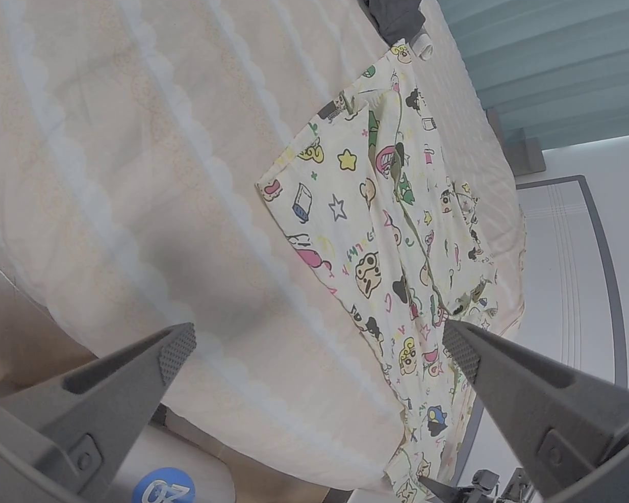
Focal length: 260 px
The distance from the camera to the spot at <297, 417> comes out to 22.3 cm.
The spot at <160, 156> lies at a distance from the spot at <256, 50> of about 13.2 cm.
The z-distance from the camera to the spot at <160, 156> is 14.1 cm.
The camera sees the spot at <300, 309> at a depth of 22.3 cm.
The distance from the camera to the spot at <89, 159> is 11.2 cm.
